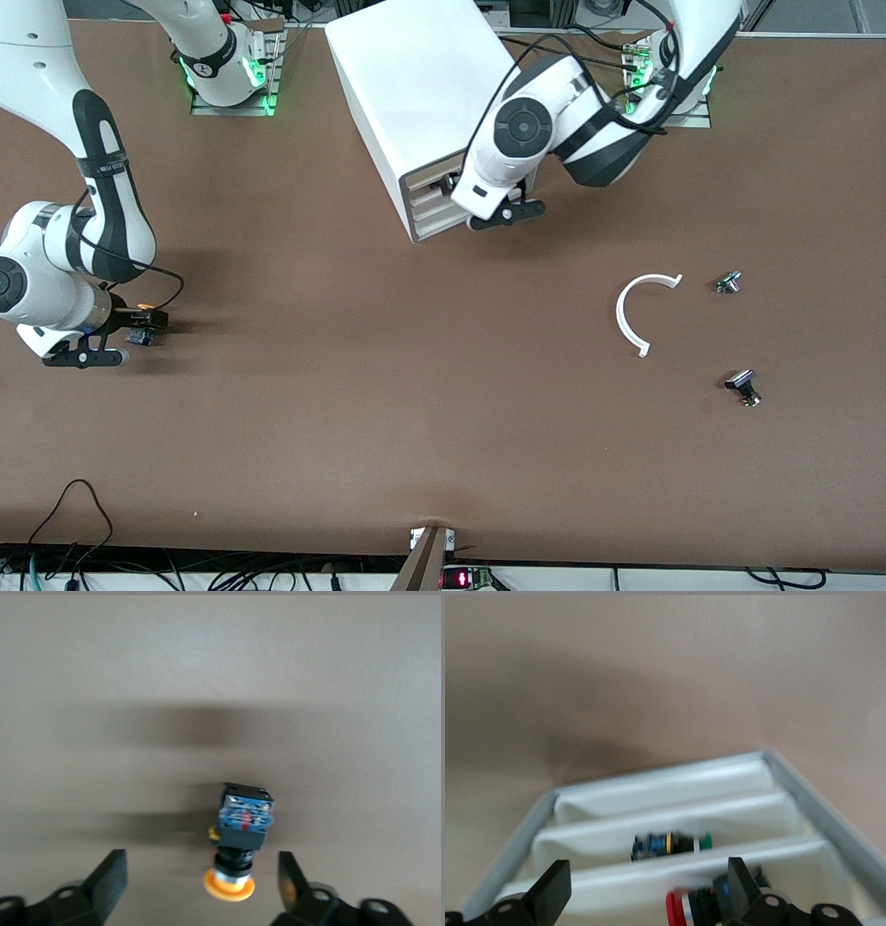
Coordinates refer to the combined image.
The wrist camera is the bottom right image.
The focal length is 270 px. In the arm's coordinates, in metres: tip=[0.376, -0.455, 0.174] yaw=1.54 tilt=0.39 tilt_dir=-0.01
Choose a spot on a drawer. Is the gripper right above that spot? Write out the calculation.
Drawer: pixel (672, 801)
Where the gripper would land: (656, 748)
Gap right in the picture ≈ 0.018 m
Gap up in the picture ≈ -0.059 m
Picture right, in the arm's axes = (cos(yaw), sin(yaw)) = (cos(1.54), sin(1.54)) = (0.031, 1.000)
Picture up, in the arm's axes = (-sin(yaw), cos(yaw)) = (-1.000, 0.031)
Move = gap right × picture right + gap up × picture up = 0.018 × (0.031, 1.000) + (-0.059) × (-1.000, 0.031) = (0.060, 0.016) m
Goal = tip + move = (0.376, -0.455) + (0.060, 0.016) = (0.436, -0.439) m
Length of the move = √(0.060² + 0.016²) = 0.062 m
Lined up (within 0.02 m)? 0.062 ≥ 0.02, so no
